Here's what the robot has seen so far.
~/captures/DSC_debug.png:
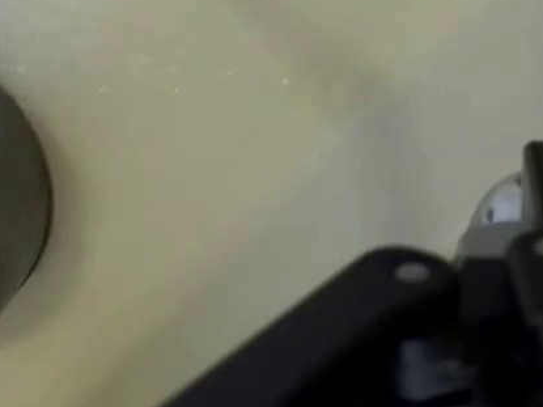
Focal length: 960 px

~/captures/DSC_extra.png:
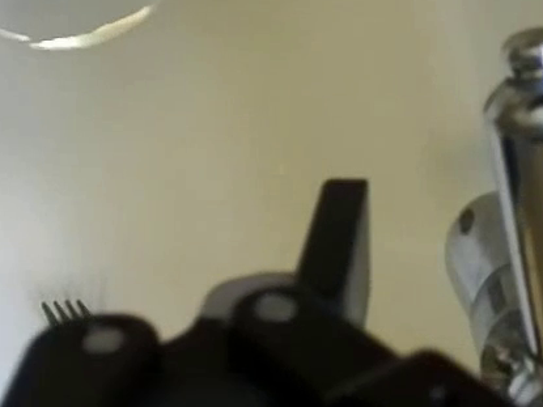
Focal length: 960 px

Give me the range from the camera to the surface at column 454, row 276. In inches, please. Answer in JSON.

{"answer_in": 9.6}

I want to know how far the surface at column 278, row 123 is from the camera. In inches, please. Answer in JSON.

{"answer_in": 22.9}

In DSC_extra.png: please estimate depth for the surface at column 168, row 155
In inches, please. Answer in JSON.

{"answer_in": 23.4}

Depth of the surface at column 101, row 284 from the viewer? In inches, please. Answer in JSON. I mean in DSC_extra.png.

{"answer_in": 24.9}

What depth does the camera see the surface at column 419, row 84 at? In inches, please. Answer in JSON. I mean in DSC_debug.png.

{"answer_in": 22.2}

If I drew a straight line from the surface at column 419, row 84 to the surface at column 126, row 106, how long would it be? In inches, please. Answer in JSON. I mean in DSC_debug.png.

{"answer_in": 7.0}

